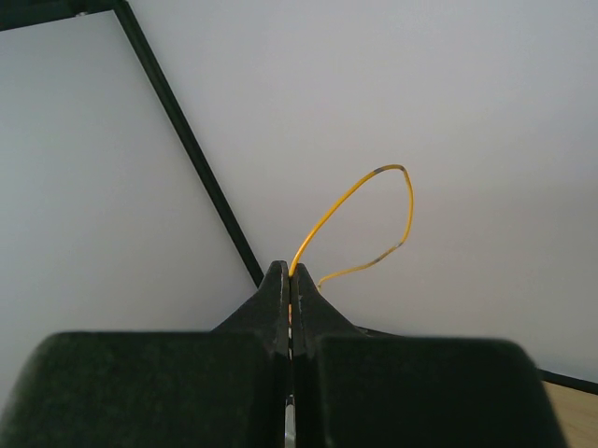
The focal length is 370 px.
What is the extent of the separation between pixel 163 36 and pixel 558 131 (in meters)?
0.860

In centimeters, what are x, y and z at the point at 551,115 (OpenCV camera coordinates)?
(32.7, -14.5, 47.4)

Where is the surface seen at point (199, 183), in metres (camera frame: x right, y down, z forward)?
(-0.309, -0.130, 1.111)

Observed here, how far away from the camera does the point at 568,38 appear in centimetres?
42.3

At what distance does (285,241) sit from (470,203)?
554 mm

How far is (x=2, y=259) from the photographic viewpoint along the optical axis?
0.755 meters

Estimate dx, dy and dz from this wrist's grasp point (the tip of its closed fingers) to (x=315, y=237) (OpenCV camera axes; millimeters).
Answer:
(42, 11, 804)

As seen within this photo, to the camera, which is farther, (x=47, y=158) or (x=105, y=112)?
(x=105, y=112)

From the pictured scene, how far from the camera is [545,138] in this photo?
0.493 meters

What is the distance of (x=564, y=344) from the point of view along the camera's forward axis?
0.663 metres

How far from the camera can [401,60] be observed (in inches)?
21.84

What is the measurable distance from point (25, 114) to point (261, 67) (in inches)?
20.36

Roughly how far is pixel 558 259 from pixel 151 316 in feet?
3.104

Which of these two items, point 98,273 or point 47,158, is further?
point 98,273

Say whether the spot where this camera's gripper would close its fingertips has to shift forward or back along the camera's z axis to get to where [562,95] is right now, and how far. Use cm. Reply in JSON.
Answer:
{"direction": "forward", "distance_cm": 30.6}

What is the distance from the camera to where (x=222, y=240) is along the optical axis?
1179 millimetres

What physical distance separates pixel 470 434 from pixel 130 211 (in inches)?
40.79

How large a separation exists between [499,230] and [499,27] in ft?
1.020

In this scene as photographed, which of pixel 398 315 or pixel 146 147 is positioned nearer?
pixel 398 315

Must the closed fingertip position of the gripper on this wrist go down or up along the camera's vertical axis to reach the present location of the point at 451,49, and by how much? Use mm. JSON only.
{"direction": "up", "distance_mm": 264}

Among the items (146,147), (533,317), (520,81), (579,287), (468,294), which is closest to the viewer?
(520,81)

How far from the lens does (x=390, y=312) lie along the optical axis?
0.933m

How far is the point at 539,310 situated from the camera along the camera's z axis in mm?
653

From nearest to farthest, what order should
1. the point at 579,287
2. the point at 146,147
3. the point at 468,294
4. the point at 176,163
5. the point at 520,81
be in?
the point at 520,81
the point at 579,287
the point at 468,294
the point at 146,147
the point at 176,163

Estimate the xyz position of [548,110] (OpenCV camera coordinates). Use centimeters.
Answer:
(32.1, -15.1, 47.3)

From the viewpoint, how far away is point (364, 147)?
2.259 feet

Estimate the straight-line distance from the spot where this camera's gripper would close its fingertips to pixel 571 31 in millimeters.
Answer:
481
